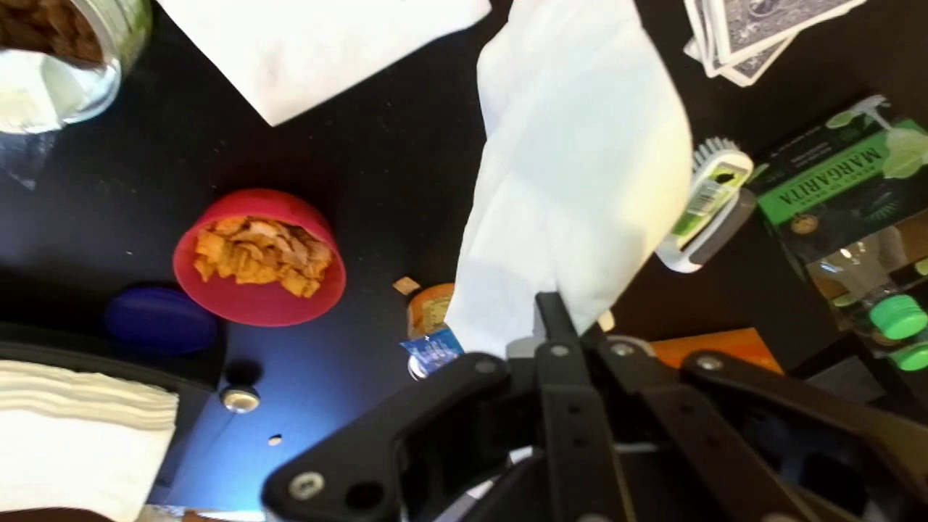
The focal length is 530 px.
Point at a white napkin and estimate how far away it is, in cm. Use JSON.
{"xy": [581, 189], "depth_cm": 15.8}
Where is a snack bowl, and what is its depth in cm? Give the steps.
Position in the image: (259, 305)
Endpoints: (183, 289), (331, 233)
Size in pixels = sqrt((331 - 183)**2 + (289 - 233)**2) = 158 px
Actual size ~ 12.4 cm
Depth = focal length * actual size / size in pixels = 530 * 12.4 / 158 = 41.6 cm
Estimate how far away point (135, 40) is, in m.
0.28
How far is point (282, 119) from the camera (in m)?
0.36
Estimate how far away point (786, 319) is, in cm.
61.7
